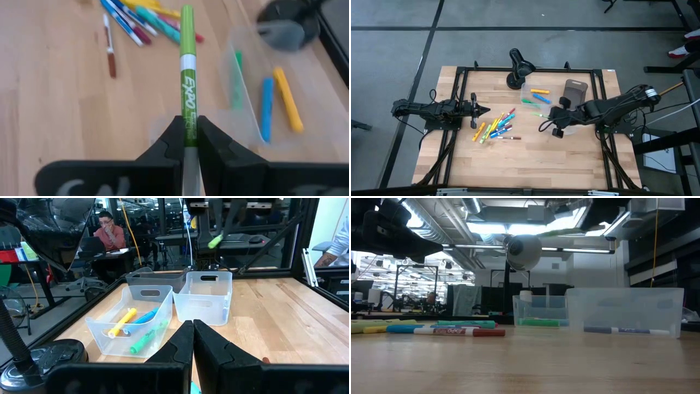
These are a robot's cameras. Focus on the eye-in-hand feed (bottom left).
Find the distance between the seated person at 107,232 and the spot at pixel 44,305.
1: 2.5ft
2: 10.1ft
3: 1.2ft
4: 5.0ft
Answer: 4: 5.0ft
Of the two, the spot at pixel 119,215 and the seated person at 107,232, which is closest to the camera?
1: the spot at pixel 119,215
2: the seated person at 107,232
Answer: 2: the seated person at 107,232
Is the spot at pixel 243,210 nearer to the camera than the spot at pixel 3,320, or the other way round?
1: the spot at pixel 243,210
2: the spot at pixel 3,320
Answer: 2: the spot at pixel 3,320
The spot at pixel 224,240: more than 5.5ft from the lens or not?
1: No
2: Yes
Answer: 1: No
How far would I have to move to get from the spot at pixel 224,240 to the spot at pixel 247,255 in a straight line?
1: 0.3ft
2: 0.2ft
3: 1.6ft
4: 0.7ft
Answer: 4: 0.7ft
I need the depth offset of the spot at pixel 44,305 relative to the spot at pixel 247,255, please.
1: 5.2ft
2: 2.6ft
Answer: 1: 5.2ft
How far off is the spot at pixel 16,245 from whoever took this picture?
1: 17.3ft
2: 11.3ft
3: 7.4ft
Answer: 3: 7.4ft
